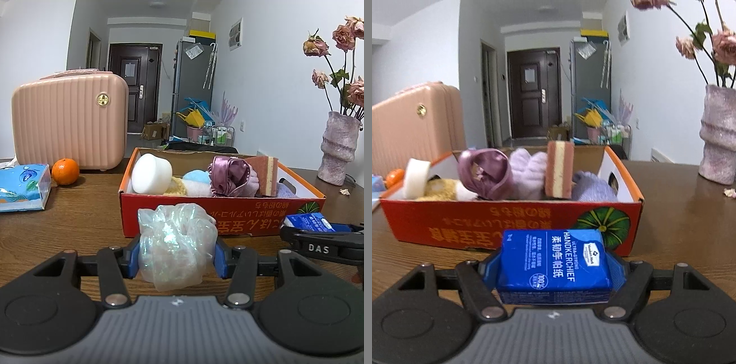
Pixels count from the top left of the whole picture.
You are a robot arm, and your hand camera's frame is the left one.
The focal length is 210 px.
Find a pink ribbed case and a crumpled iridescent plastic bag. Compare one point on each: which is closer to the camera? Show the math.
Pink ribbed case: pixel (68, 123), depth ≈ 41.1 cm
Crumpled iridescent plastic bag: pixel (175, 246), depth ≈ 11.5 cm
Depths: 11.5 < 41.1
Closer to the camera: crumpled iridescent plastic bag
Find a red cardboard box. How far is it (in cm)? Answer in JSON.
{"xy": [222, 214], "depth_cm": 27.2}
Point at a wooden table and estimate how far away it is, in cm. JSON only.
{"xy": [40, 238], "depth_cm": 24.8}
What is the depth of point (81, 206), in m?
0.339
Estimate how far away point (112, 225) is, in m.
0.302
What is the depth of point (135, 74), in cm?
400.6
